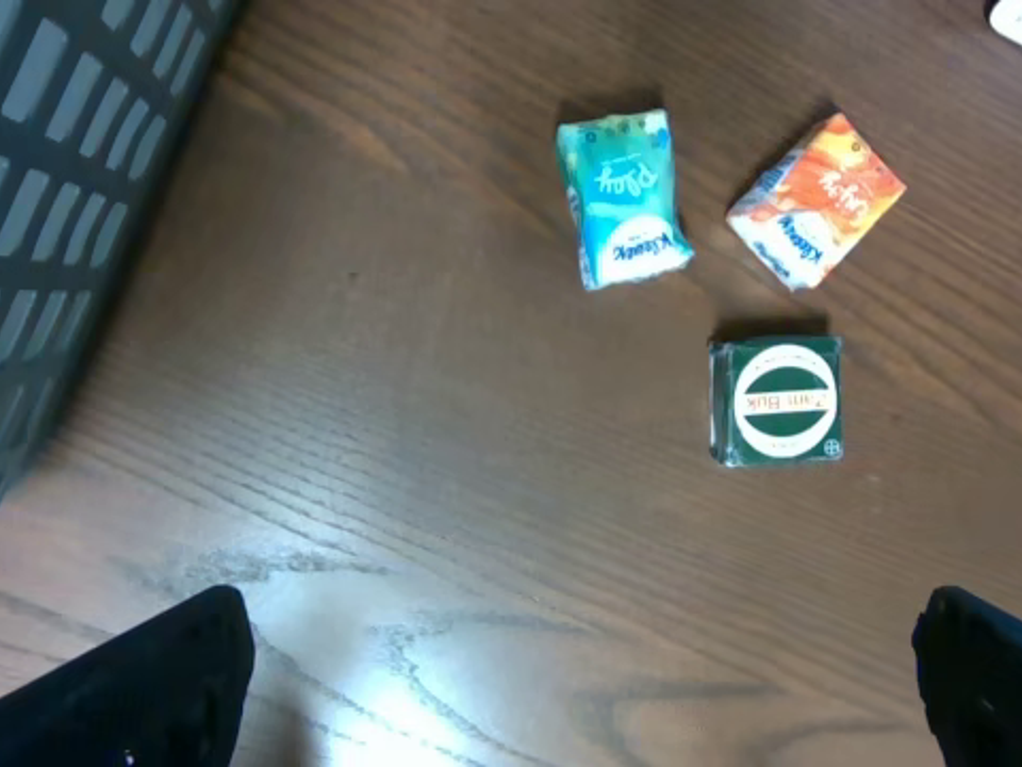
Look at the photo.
Camera's view: is rightward or leftward the way to push the orange sachet @ 816,197 so it ends up touching the teal sachet @ 622,197?
Leftward

An arm moving in from the image's right side grabs the first object it reaches horizontally. Which is it, the teal sachet @ 622,197 or the orange sachet @ 816,197?
The orange sachet

Would the dark-green box @ 778,399 have to move leftward in the picture to reach its centre?
Yes

Suppose the picture is rotated 270 degrees clockwise. Is the dark-green box @ 778,399 then in the top or bottom half?
Top

